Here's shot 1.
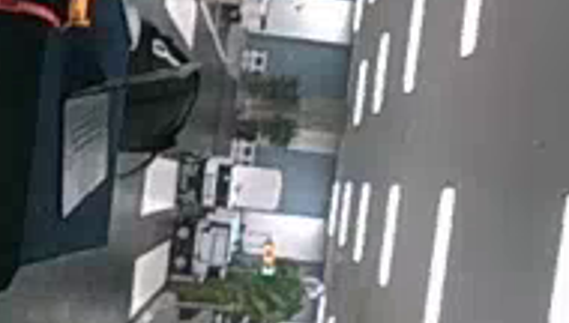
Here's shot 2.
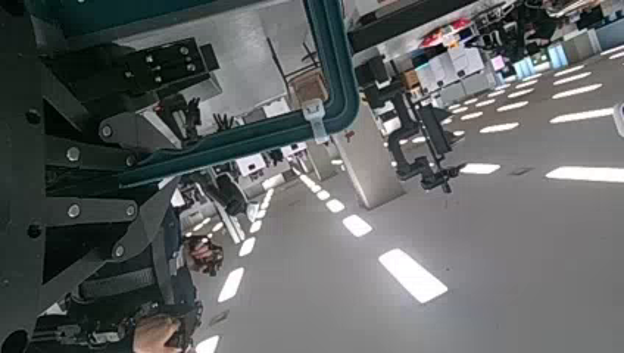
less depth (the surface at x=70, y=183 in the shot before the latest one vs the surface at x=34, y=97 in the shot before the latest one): The surface at x=34, y=97 in the shot before the latest one
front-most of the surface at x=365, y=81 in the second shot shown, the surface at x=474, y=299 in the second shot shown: The surface at x=365, y=81 in the second shot shown
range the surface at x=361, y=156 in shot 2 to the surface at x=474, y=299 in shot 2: 334.9 cm
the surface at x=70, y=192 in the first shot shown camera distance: 124.9 cm
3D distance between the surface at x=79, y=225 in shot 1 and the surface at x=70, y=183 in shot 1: 13.6 cm
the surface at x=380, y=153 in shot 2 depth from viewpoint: 563.5 cm
